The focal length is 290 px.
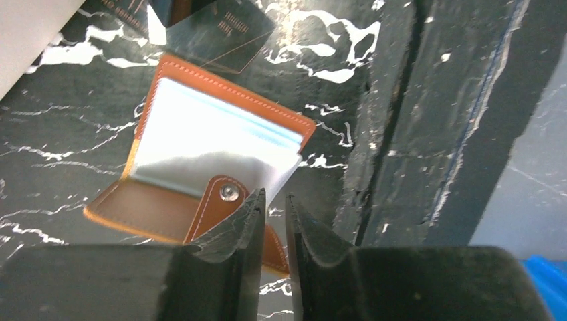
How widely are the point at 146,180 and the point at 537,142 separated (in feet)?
1.056

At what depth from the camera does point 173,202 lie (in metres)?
0.179

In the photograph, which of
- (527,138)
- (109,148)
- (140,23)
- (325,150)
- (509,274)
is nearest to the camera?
(509,274)

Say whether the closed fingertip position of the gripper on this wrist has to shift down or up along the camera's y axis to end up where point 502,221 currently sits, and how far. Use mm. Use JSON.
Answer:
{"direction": "down", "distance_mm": 41}

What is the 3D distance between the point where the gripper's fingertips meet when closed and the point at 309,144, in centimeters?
7.3

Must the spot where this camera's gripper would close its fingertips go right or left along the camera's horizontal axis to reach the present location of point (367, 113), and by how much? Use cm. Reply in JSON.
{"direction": "right", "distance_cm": 6.8}

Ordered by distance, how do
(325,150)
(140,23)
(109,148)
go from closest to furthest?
(140,23), (109,148), (325,150)

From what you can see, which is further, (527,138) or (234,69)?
(527,138)

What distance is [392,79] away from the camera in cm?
20.4

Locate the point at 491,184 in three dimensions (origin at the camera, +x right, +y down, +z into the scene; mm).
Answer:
(195, 19, 261)

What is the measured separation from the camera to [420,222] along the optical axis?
0.881 ft

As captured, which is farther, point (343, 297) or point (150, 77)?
point (150, 77)

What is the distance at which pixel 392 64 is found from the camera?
0.652ft

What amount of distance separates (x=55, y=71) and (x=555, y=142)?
38.3 cm

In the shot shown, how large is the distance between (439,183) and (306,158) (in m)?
0.127

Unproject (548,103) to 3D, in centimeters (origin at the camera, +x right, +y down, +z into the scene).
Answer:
(22.1, -4.8, 23.3)

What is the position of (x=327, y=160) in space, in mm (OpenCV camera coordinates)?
(37, -2, 219)

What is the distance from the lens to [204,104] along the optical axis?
175 mm

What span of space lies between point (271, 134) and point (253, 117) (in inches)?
0.63

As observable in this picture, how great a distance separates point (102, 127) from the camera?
0.581 feet

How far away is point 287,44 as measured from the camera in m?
0.176

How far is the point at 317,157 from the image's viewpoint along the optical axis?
21.6cm

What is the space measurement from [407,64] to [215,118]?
0.138m

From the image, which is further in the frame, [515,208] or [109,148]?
[515,208]

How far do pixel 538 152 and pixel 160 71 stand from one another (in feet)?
1.038

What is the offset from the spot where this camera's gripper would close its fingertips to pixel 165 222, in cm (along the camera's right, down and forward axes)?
(-6.0, 1.5, 0.9)

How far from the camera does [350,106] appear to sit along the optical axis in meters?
0.203
